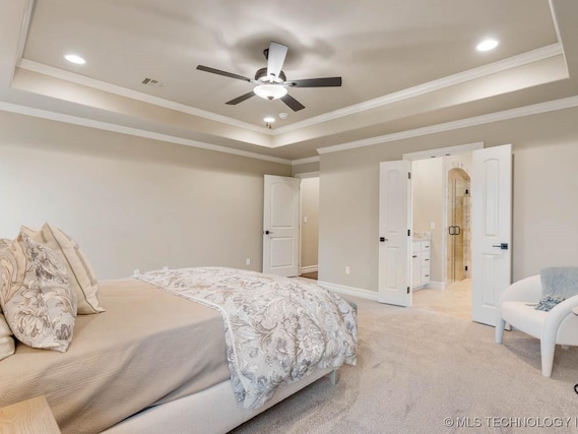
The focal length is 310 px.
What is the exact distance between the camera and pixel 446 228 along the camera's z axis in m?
5.80

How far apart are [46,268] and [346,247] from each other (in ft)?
14.2

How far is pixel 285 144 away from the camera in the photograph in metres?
5.36

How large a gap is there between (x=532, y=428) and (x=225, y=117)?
480 centimetres

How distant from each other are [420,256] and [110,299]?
4944 mm

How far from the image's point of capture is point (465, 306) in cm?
448

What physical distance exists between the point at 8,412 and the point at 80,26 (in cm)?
291

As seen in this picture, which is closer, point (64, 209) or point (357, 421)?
point (357, 421)

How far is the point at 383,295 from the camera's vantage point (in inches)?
183

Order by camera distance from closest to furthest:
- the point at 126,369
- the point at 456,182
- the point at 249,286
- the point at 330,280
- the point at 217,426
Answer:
1. the point at 126,369
2. the point at 217,426
3. the point at 249,286
4. the point at 330,280
5. the point at 456,182

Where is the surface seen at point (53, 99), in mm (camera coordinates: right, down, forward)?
(-2560, -1285, 3550)

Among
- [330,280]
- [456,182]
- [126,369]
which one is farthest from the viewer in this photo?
[456,182]

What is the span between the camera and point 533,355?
8.99ft

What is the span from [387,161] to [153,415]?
4.30 meters

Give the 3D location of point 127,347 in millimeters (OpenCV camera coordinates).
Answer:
(-685, 554, 1373)

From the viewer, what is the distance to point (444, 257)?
5741 millimetres

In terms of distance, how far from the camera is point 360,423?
1.85 metres

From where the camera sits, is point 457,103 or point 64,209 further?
point 64,209

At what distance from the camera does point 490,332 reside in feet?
10.9

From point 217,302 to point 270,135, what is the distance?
13.7 feet

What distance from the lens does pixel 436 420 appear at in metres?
1.88

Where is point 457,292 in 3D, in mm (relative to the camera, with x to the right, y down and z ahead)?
(2985, 1327, 5425)

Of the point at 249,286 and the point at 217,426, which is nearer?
the point at 217,426
